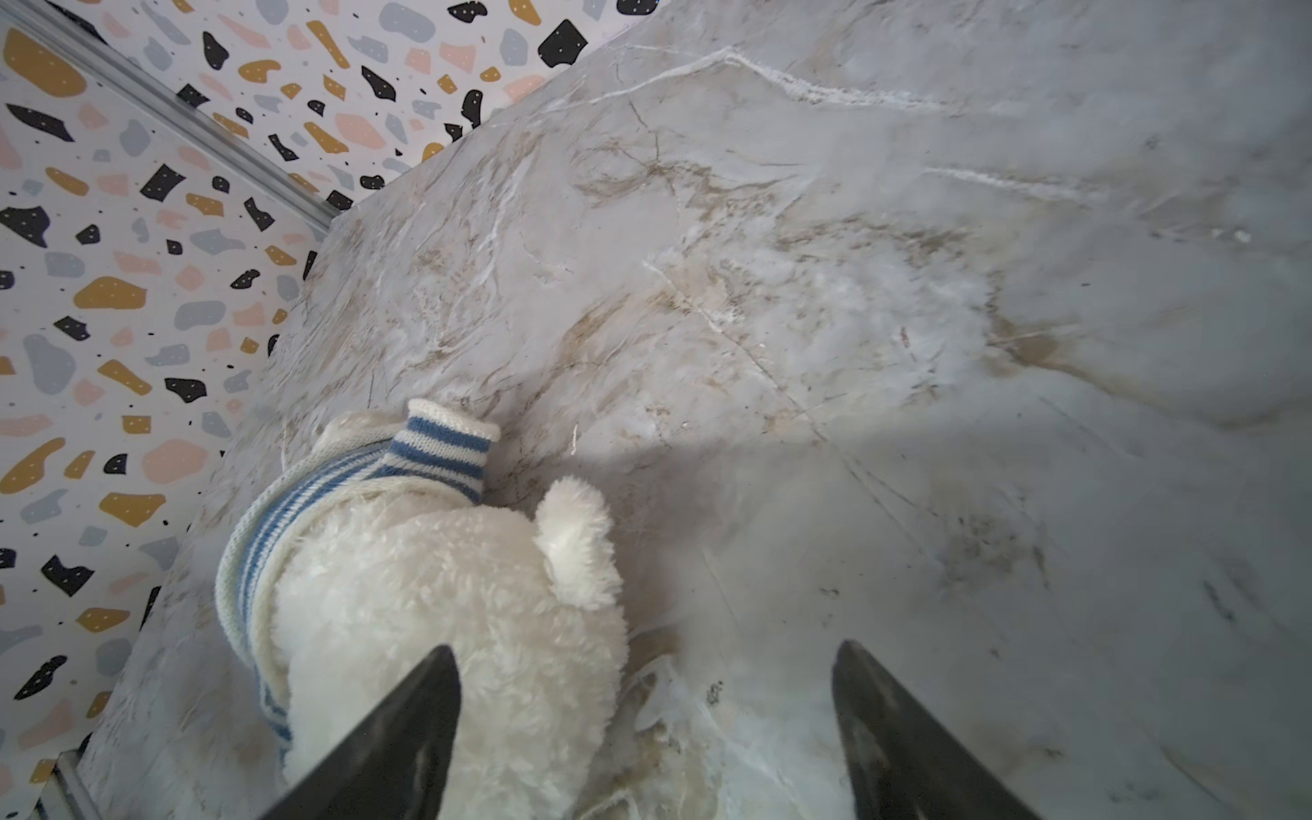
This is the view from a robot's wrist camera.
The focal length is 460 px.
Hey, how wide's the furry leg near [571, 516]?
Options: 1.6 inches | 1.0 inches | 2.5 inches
1.0 inches
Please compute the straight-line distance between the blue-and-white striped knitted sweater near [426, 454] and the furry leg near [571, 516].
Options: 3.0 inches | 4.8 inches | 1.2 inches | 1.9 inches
4.8 inches
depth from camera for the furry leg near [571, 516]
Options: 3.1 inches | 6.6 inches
6.6 inches
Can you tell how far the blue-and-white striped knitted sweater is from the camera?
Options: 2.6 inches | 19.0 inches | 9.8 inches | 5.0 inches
9.8 inches
